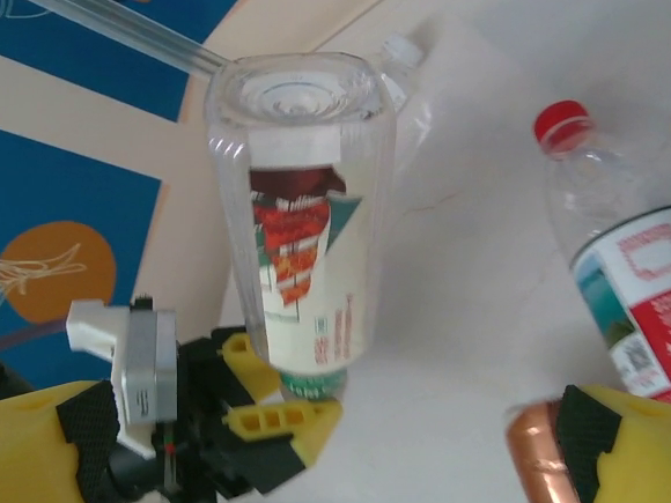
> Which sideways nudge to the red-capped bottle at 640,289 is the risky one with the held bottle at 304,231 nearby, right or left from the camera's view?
left
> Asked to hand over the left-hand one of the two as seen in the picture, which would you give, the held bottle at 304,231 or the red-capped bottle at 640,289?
the held bottle
